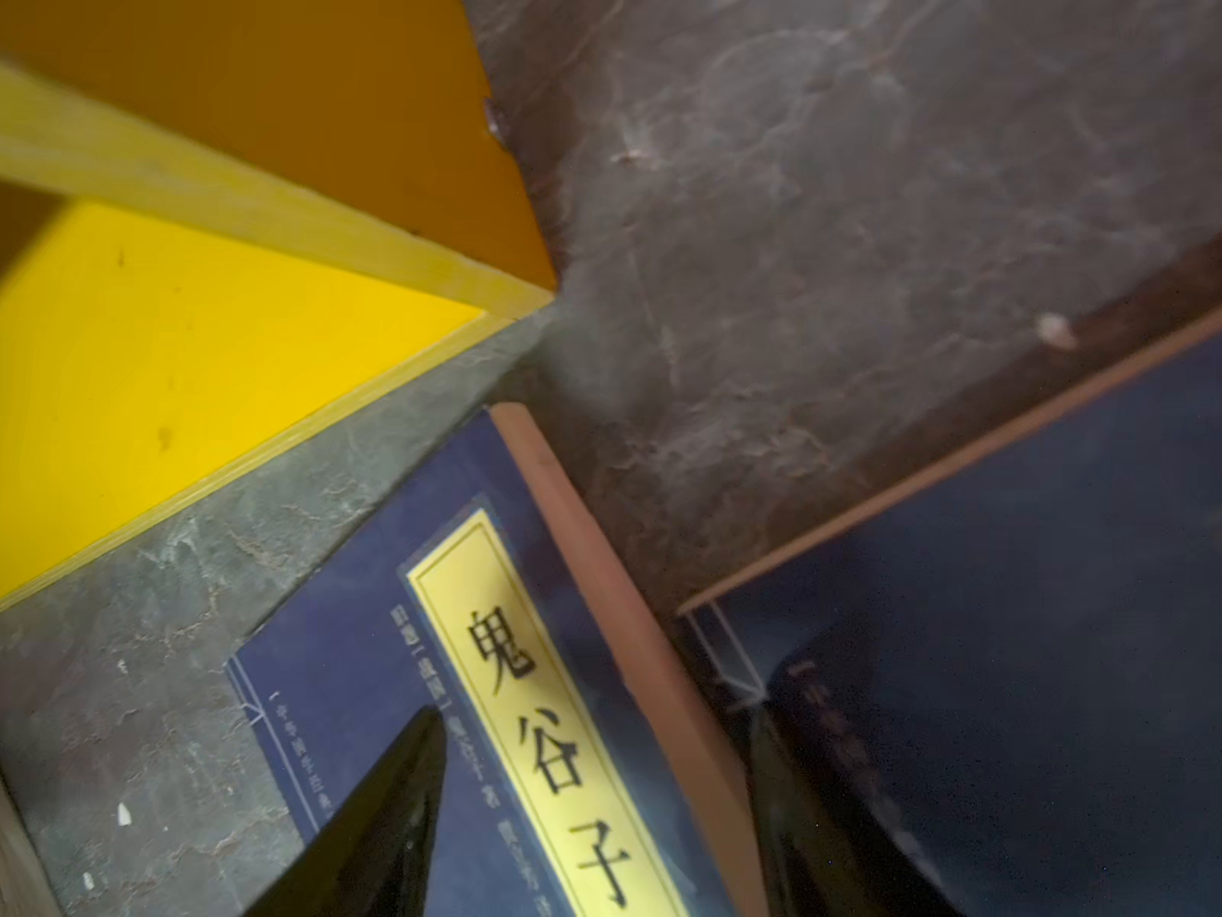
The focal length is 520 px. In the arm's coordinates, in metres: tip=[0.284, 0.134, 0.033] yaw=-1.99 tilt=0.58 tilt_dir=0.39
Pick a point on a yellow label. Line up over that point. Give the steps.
Yellow label: at (469, 587)
Spot straight below the gripper: (595, 723)
Error right in the picture ~ -0.032 m
Error up in the picture ~ 0.020 m
Picture right, in the arm's axes = (cos(yaw), sin(yaw)) = (cos(-1.99), sin(-1.99)) = (-0.407, -0.913)
Picture up, in the arm's axes = (-sin(yaw), cos(yaw)) = (0.913, -0.407)
Move = error right * picture right + error up * picture up = -0.032 * (-0.407, -0.913) + 0.020 * (0.913, -0.407) = (0.031, 0.021) m
Target = tip + move = (0.284, 0.134) + (0.031, 0.021) = (0.315, 0.155) m
Length of the move = sqrt(0.031**2 + 0.021**2) = 0.037 m
Lined up already (within 0.02 m)? 0.037 >= 0.02, so no
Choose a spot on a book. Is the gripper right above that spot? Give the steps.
Book: at (1034, 657)
Spot straight below the gripper: (595, 723)
Error right in the picture ~ 0.068 m
Error up in the picture ~ 0.022 m
Picture right, in the arm's axes = (cos(yaw), sin(yaw)) = (cos(-1.99), sin(-1.99)) = (-0.407, -0.913)
Picture up, in the arm's axes = (-sin(yaw), cos(yaw)) = (0.913, -0.407)
Move = error right * picture right + error up * picture up = 0.068 * (-0.407, -0.913) + 0.022 * (0.913, -0.407) = (-0.008, -0.071) m
Target = tip + move = (0.284, 0.134) + (-0.008, -0.071) = (0.276, 0.063) m
Length of the move = sqrt((-0.008)**2 + (-0.071)**2) = 0.071 m
Lined up (within 0.02 m)? 0.071 >= 0.02, so no
